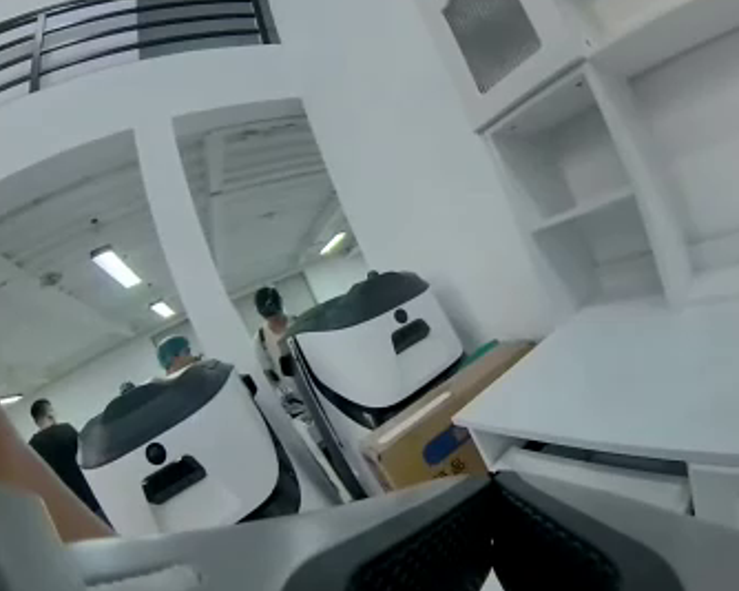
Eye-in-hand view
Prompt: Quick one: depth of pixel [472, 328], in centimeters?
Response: 132.3 centimeters

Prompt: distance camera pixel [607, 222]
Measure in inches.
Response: 26.6 inches

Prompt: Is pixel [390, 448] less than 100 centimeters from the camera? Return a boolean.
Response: True

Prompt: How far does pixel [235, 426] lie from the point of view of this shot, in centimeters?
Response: 89.3 centimeters

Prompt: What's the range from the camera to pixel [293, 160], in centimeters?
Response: 320.2 centimeters

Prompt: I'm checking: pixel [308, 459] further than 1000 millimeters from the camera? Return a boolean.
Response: True

